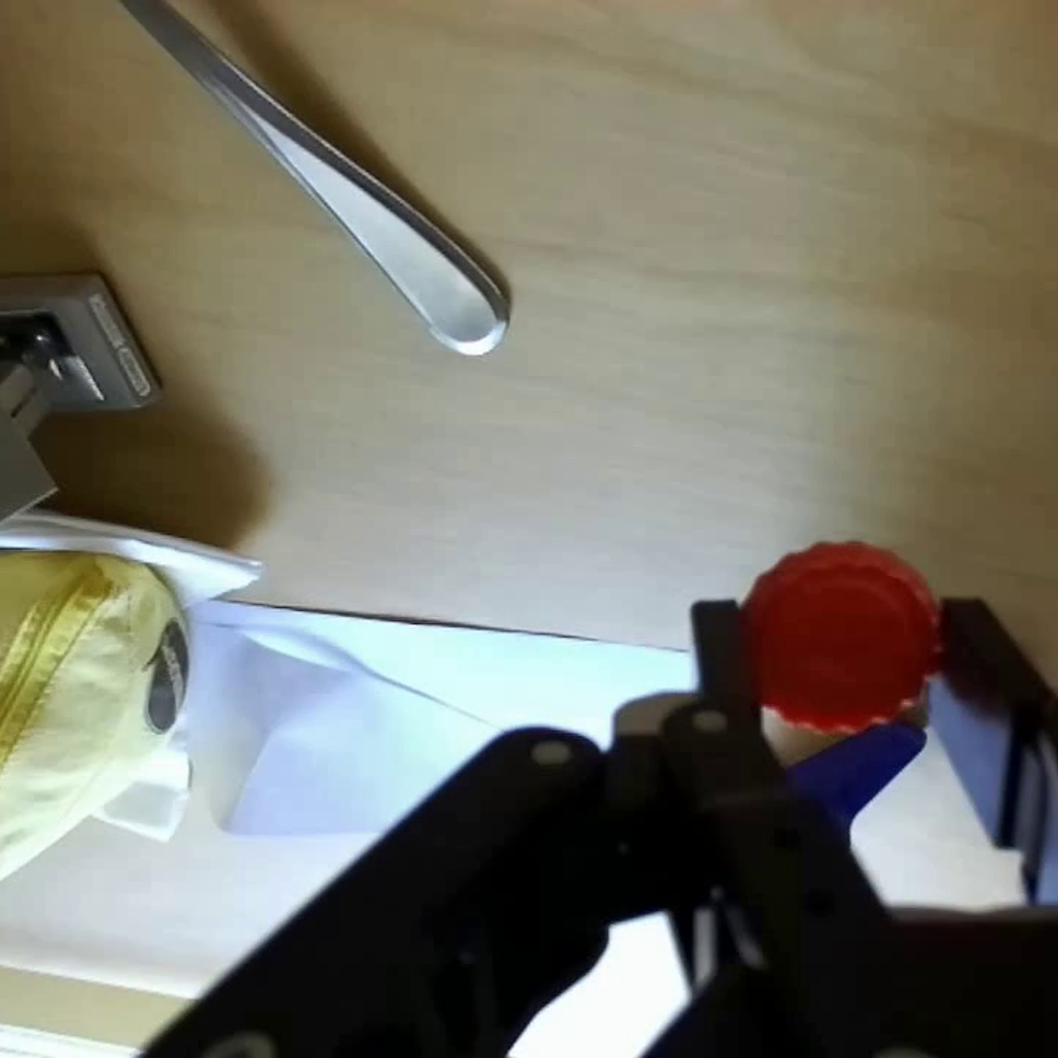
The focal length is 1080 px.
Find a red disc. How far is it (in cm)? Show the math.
Location: (838, 607)
Opposite edges: (841, 544), (841, 731)
Span in pixels = 731 - 544 = 187 px
Actual span: about 2.9 cm
Depth = focal length * actual span / span in pixels = 1080 * 2.9 / 187 = 16.7 cm
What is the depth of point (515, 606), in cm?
35.2
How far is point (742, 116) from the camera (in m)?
0.232
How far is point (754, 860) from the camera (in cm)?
9.3
